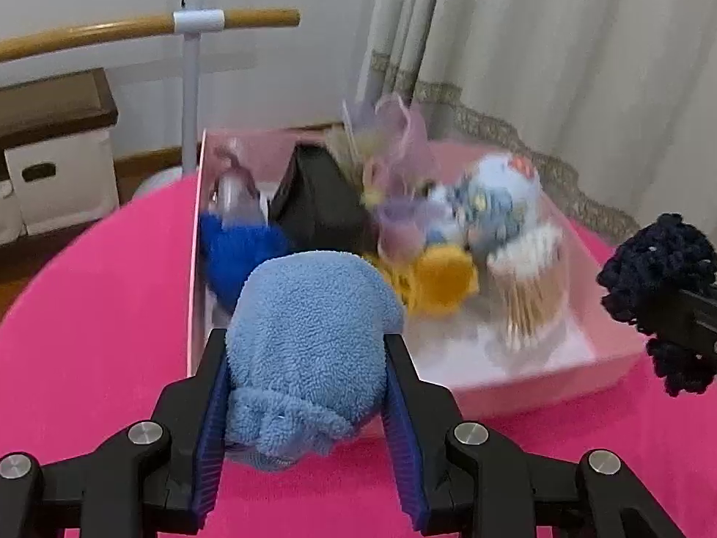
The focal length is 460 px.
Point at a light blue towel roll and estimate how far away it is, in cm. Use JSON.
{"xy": [311, 319], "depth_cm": 10.9}
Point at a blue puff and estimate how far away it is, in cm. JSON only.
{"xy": [234, 249], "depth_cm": 28.5}
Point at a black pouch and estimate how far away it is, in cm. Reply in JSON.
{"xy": [316, 206], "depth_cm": 27.3}
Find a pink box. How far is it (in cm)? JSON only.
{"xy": [613, 346], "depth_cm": 26.1}
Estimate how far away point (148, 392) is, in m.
0.240
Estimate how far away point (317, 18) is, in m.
1.584
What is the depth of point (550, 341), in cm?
29.8
